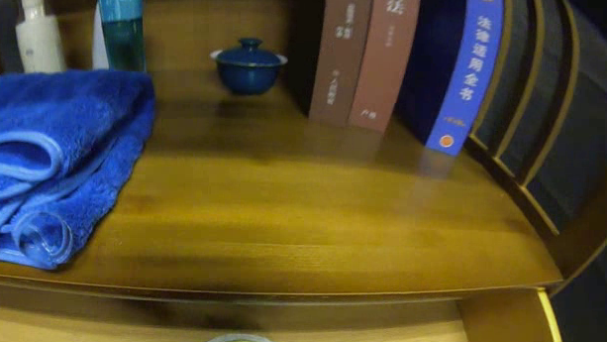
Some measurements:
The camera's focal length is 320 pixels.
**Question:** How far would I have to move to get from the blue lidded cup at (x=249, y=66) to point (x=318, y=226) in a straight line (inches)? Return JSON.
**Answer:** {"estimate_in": 7.5}

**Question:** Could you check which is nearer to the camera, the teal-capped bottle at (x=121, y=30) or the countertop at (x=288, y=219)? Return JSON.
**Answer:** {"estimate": "countertop"}

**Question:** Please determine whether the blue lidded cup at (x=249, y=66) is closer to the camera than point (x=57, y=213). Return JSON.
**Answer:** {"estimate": false}

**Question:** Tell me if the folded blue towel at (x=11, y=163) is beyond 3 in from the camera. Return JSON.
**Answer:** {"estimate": true}

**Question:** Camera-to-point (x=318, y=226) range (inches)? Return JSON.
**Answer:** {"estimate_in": 7.1}

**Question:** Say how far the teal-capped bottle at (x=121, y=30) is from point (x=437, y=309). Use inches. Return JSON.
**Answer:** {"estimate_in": 15.9}

